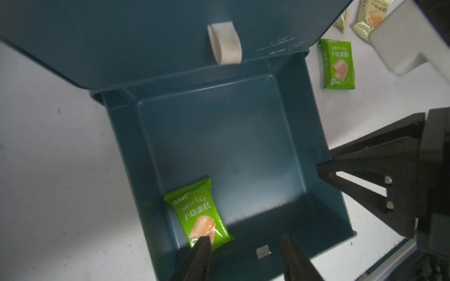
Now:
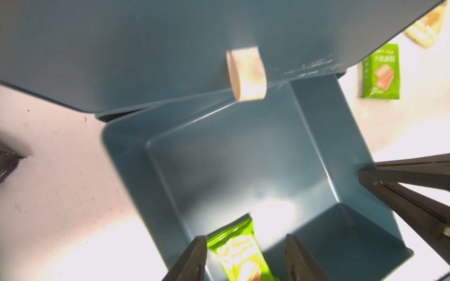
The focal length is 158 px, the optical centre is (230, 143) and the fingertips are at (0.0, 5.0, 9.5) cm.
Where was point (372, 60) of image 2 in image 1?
[330, 55]
